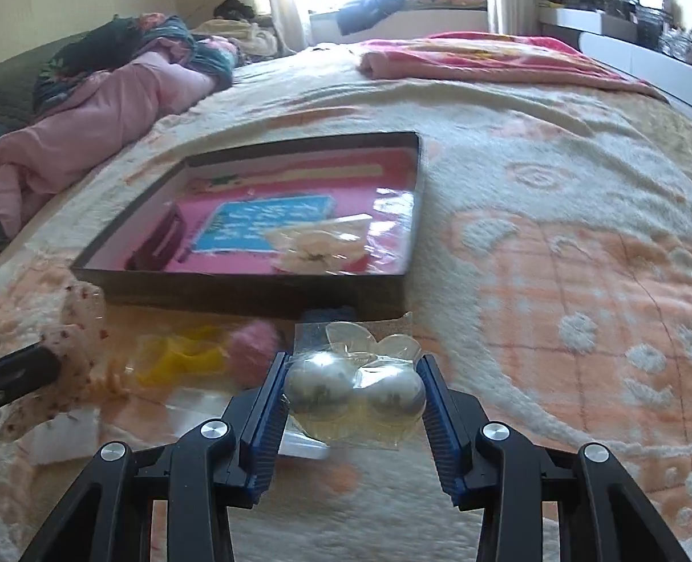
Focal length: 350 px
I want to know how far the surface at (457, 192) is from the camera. 11.7 inches
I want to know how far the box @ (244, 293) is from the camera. 8.3 inches
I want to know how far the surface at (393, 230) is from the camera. 10.6 inches
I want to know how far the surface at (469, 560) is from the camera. 3.8 inches
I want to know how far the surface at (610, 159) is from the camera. 11.3 inches
